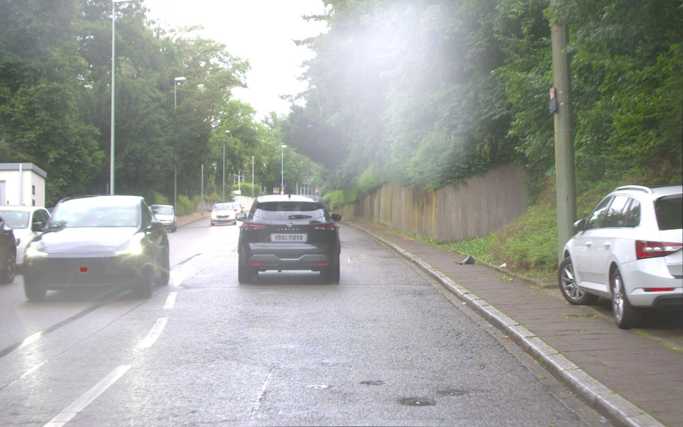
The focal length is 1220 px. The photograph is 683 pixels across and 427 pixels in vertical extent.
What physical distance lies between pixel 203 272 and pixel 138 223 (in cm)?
435

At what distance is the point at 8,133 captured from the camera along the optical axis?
5371cm

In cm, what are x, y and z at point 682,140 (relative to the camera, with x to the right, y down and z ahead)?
(583, -116, 2069)

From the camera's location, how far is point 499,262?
81.4ft

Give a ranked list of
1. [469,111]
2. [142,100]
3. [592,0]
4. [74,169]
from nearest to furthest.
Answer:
[592,0] < [469,111] < [74,169] < [142,100]

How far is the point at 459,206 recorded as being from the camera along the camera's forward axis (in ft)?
124

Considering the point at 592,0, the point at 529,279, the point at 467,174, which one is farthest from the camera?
the point at 467,174

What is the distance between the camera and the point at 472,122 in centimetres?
3355

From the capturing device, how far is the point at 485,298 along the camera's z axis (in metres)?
17.6

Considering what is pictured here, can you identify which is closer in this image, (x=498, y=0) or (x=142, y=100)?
(x=498, y=0)

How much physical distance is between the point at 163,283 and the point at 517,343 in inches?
310

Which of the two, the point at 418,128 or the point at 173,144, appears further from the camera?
the point at 173,144

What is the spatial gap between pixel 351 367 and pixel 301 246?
958cm

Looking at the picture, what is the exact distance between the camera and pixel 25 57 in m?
54.3

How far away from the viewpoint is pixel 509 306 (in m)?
16.2

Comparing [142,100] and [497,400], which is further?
[142,100]

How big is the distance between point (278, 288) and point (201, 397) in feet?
36.9

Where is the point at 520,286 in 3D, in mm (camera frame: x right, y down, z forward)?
(2907, 1234, 19485)

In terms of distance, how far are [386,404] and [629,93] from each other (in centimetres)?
1680

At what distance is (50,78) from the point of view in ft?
187

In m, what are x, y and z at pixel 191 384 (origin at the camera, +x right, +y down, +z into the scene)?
(-1.21, 1.44, 10.03)

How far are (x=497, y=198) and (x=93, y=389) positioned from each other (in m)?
28.8

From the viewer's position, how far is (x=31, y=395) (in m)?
9.61
